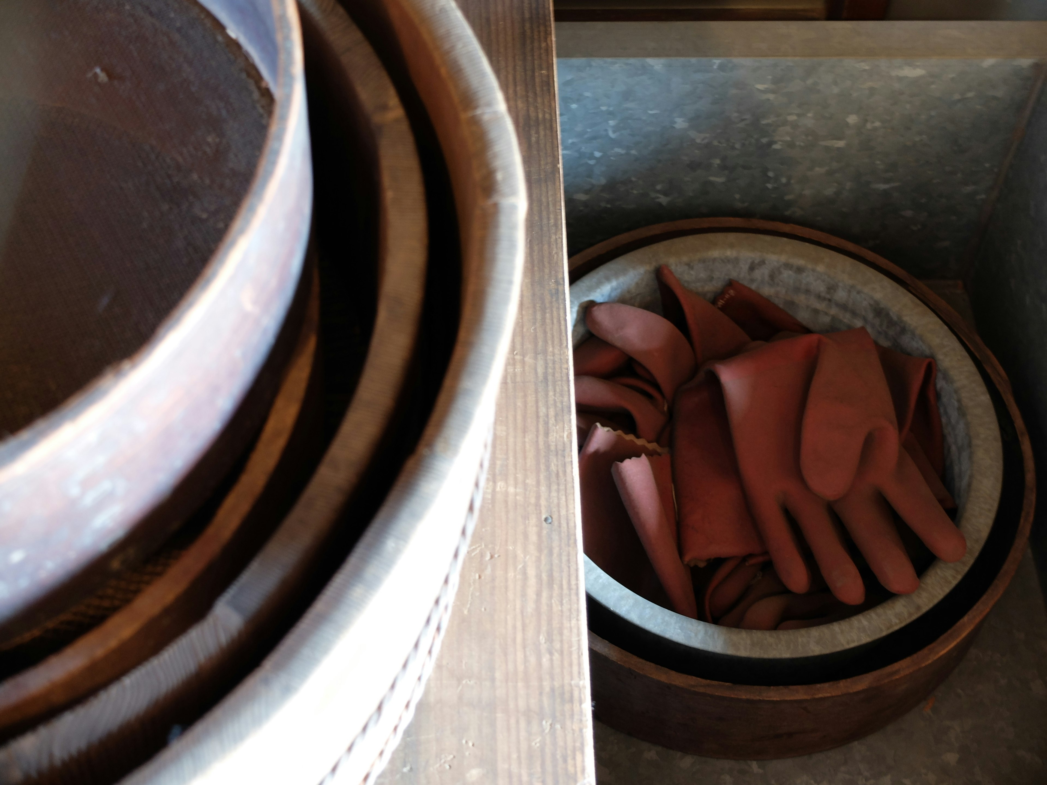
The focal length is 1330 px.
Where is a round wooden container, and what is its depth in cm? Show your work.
Pixel: (871, 671)
Opposite edges: (746, 759), (947, 307)
Apparent span = √((947 - 746)² + (759 - 307)²) = 495 px
Real span ≈ 33.8 cm
Distance = focal length · real span / apparent span = 1330 · 33.8 / 495 = 90.8 cm
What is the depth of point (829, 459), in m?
0.907
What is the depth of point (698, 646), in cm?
86.4
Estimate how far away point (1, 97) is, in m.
0.568
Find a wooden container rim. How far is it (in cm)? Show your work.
Pixel: (961, 331)
Opposite edges: (769, 222), (886, 682)
Apparent span = √((886 - 769)² + (682 - 222)²) = 475 px
Real span ≈ 34.1 cm
Distance = focal length · real span / apparent span = 1330 · 34.1 / 475 = 95.5 cm
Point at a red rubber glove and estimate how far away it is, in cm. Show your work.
Pixel: (778, 461)
Opposite edges: (755, 350), (841, 599)
Apparent span = √((841 - 755)² + (599 - 350)²) = 263 px
Real span ≈ 18.5 cm
Distance = focal length · real span / apparent span = 1330 · 18.5 / 263 = 93.6 cm
